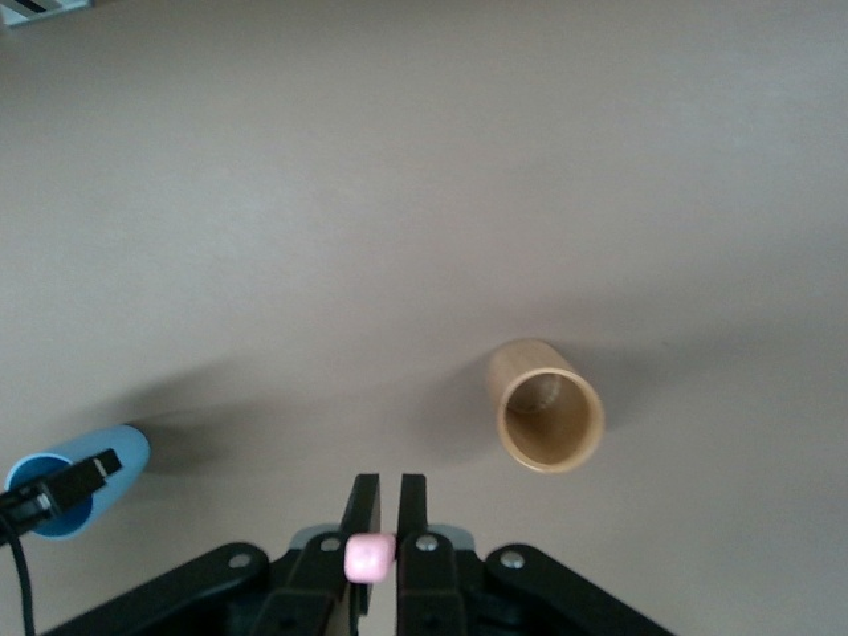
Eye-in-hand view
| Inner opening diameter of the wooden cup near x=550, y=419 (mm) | 73 |
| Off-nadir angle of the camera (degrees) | 9 |
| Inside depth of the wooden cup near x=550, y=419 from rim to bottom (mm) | 118 |
